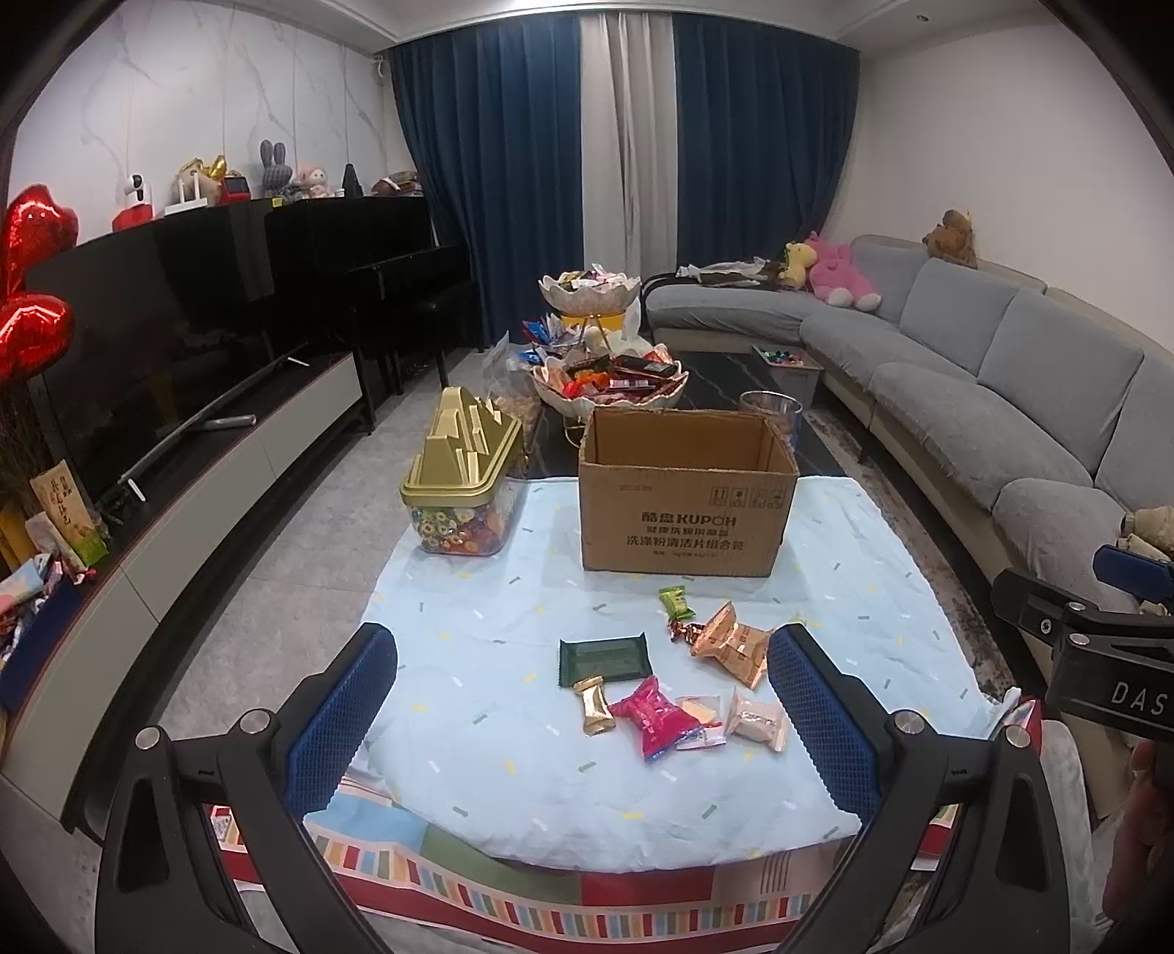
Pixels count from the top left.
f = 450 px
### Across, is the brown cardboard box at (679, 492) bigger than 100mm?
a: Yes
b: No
a: Yes

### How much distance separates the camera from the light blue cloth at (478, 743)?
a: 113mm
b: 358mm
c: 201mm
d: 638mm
b: 358mm

